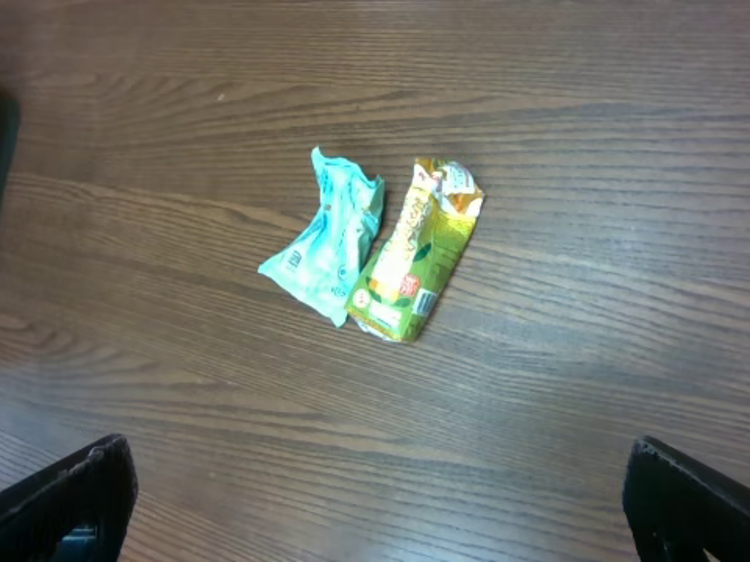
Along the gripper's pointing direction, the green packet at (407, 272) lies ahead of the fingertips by 10 in.
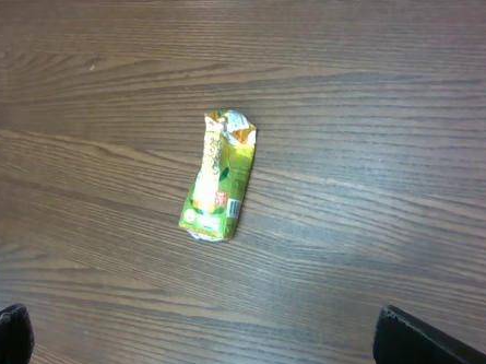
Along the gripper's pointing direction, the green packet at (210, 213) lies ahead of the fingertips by 10 in.
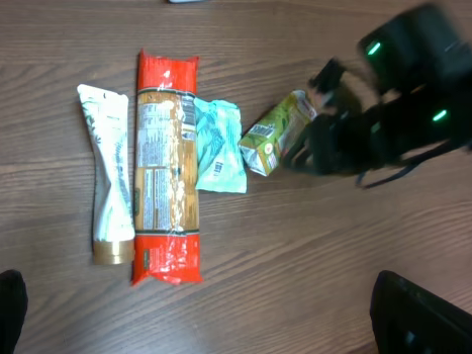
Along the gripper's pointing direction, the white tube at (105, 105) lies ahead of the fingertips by 13 in.
